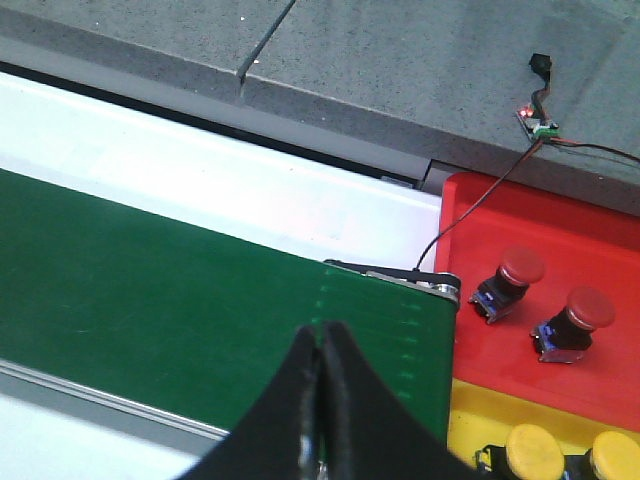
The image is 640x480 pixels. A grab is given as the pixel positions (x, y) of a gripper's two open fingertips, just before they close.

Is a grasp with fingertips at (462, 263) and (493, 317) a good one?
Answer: No

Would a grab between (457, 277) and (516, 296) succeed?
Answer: No

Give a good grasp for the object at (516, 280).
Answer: [[480, 263], [540, 302]]

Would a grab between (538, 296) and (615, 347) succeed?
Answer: Yes

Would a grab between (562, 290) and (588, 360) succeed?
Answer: Yes

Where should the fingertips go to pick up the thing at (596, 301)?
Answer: [[545, 299], [605, 349]]

